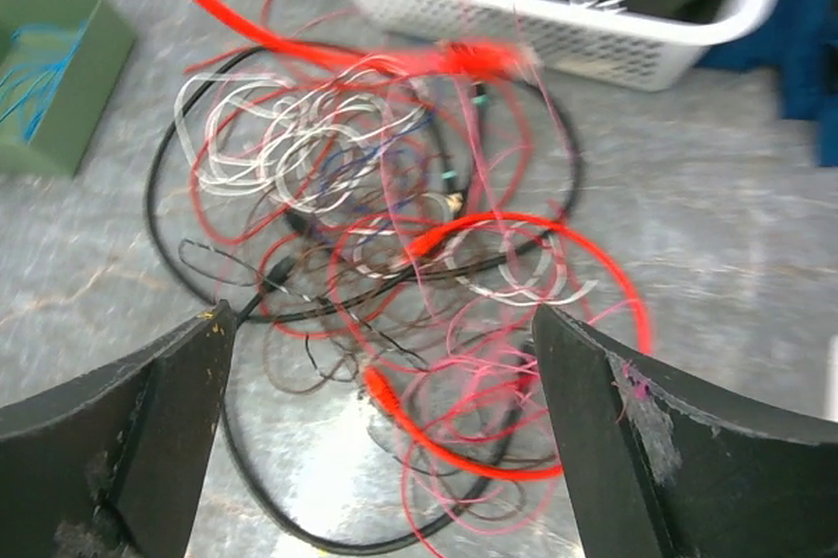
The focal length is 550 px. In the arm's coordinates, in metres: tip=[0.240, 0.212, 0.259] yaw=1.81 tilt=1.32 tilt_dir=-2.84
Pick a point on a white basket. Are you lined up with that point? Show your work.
White basket: at (620, 48)
Where the gripper would land if lowered vertically: (472, 429)
Gap right in the picture: about 0.128 m
Gap up in the picture: about 0.243 m
Picture right, in the arm's axes = (cos(yaw), sin(yaw)) = (cos(1.81), sin(1.81)) = (-0.237, 0.972)
Picture up, in the arm's axes = (-sin(yaw), cos(yaw)) = (-0.972, -0.237)
Move = gap right * picture right + gap up * picture up = 0.128 * (-0.237, 0.972) + 0.243 * (-0.972, -0.237) = (-0.267, 0.067) m
Target = tip + move = (0.240, 0.212) + (-0.267, 0.067) = (-0.027, 0.279) m
Length of the move = sqrt((-0.267)^2 + 0.067^2) = 0.275 m
Lined up (within 0.02 m)? 0.275 >= 0.02, so no
